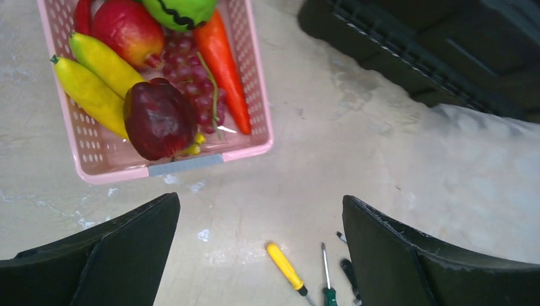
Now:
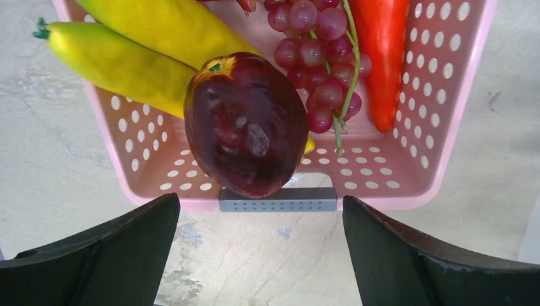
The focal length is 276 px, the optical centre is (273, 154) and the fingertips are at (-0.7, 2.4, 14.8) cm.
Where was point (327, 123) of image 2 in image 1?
[207, 119]
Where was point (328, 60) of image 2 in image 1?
[201, 91]
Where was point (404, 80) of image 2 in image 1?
[247, 102]
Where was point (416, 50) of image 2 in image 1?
[247, 86]
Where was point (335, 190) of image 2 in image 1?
[221, 153]
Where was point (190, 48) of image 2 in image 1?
[124, 82]
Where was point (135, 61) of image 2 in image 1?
[95, 82]
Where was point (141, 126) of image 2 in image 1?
[87, 134]
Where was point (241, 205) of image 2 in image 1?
[163, 168]
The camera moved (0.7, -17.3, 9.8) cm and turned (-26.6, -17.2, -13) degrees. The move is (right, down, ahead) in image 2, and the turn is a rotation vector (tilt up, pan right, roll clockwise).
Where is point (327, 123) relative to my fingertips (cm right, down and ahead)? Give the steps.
Same point in image 1: (207, 119)
Lens distortion: small
Corrected for the turn = (207, 119) rotated by (26.6, 17.2, 13) degrees = (315, -35)
Shift in y = -35 - 123 = -158 px
Pixels from centre = -35 - 154 = -189 px
Depth = (focal length * move down - pixels from centre * move ahead) / shift = (276 * (-17.3) - (-189) * 9.8) / (-158) = (-4774.8 - (-1852.2)) / (-158) = -2922.6 / (-158) = 18.5 cm
Right of the camera = (x - centre x) * depth / focal length = (327 - 273) * 18.5 / 276 = 3.6 cm
Down from the camera = (y - centre y) * depth / focal length = (123 - 154) * 18.5 / 276 = -2.1 cm
Offset = (right, down, depth) - fingertips = (3.6, -2.1, 18.5) - (-0.7, 2.4, 14.8) = (4.3, -4.5, 3.7) cm
Between the fingers? no
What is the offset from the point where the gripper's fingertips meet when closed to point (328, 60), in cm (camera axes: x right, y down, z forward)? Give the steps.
Same point in image 1: (201, 91)
Lens distortion: small
Corrected for the turn = (201, 91) rotated by (26.6, 17.2, 13) degrees = (316, -78)
Shift in y = -78 - 60 = -138 px
Pixels from centre = -78 - 154 = -232 px
Depth = (focal length * move down - pixels from centre * move ahead) / shift = (276 * (-17.3) - (-232) * 9.8) / (-138) = (-4774.8 - (-2273.6)) / (-138) = -2501.2 / (-138) = 18.1 cm
Right of the camera = (x - centre x) * depth / focal length = (328 - 273) * 18.1 / 276 = 3.6 cm
Down from the camera = (y - centre y) * depth / focal length = (60 - 154) * 18.1 / 276 = -6.2 cm
Offset = (right, down, depth) - fingertips = (3.6, -6.2, 18.1) - (-0.7, 2.4, 14.8) = (4.3, -8.6, 3.3) cm
Between the fingers? no
